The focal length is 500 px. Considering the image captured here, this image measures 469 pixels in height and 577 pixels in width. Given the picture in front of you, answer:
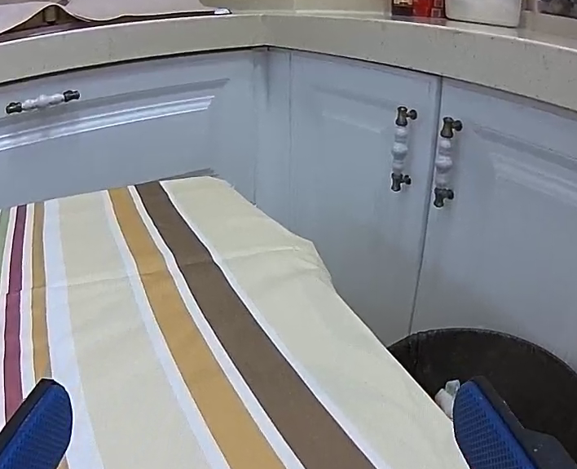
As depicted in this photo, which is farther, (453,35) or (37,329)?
(453,35)

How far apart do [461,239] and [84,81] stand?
606mm

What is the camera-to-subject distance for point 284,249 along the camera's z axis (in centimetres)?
42.3

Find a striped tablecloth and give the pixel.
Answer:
(247, 456)

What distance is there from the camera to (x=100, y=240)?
0.436m

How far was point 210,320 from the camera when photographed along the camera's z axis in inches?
12.94

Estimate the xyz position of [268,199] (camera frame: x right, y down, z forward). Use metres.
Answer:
(-0.040, -0.070, 1.005)

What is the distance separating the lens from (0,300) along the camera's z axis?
0.339m

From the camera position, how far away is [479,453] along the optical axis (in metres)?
0.097

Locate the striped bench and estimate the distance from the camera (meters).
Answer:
(132, 341), 0.306 meters

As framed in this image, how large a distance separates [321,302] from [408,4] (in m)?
0.866

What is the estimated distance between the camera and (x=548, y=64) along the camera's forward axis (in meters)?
0.435

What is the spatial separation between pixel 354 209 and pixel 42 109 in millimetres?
521

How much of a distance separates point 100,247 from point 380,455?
302mm

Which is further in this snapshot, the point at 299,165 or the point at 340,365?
the point at 299,165

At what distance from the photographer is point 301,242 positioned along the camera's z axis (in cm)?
44.4

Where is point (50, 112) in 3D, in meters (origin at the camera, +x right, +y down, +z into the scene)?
(-0.368, -0.194, 0.708)

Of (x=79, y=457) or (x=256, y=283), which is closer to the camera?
(x=79, y=457)

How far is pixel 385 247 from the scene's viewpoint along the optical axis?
2.526 feet
